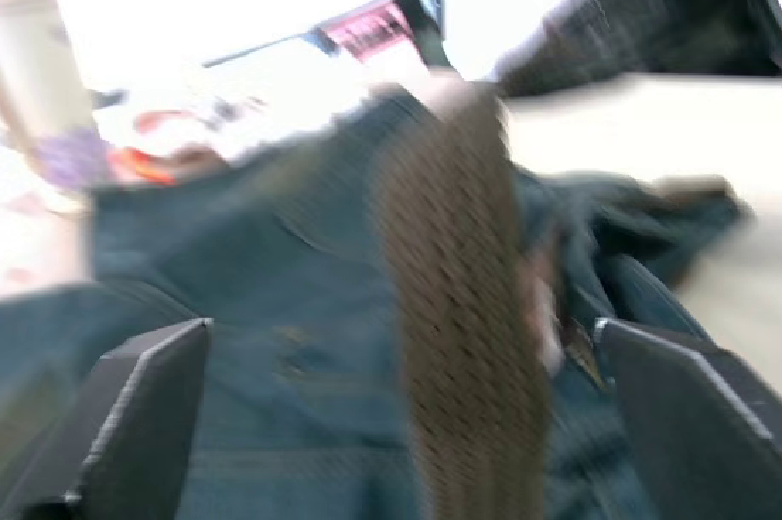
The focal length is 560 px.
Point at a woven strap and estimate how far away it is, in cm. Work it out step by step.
Pixel: (477, 382)
Edges: (406, 380), (537, 360)
Apparent span = √((537 - 406)² + (380 - 360)²) = 133 px
Real span ≈ 2.5 cm
Depth = focal length · real span / apparent span = 560 · 2.5 / 133 = 10.5 cm
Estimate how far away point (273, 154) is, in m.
0.470
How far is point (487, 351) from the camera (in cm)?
10.3
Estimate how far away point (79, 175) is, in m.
0.444
